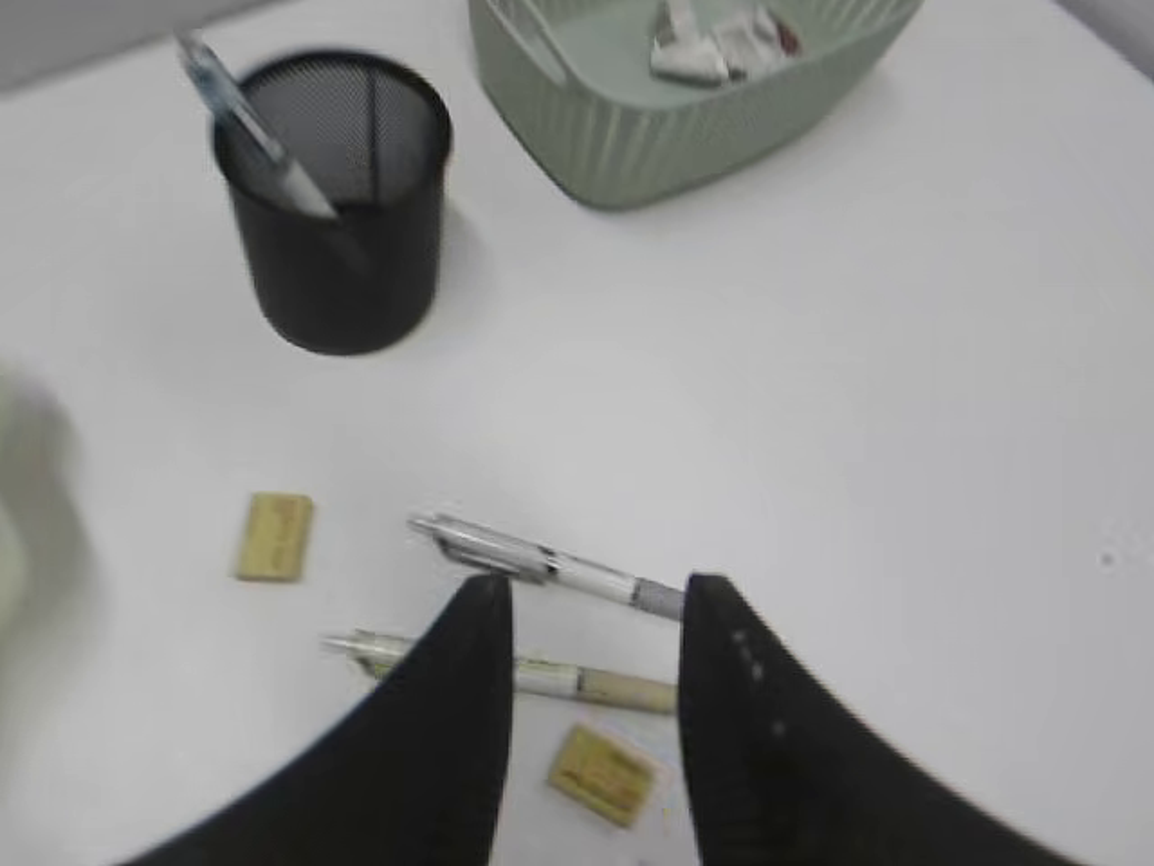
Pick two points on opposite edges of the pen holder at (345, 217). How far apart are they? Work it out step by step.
Actual size ≈ 11.7 cm
Edges: (309, 349), (341, 53)
Apparent size = √((341 - 309)² + (349 - 53)²) = 298 px
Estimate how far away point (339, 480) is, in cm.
35.4
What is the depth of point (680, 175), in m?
0.422
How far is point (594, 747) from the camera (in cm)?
31.9
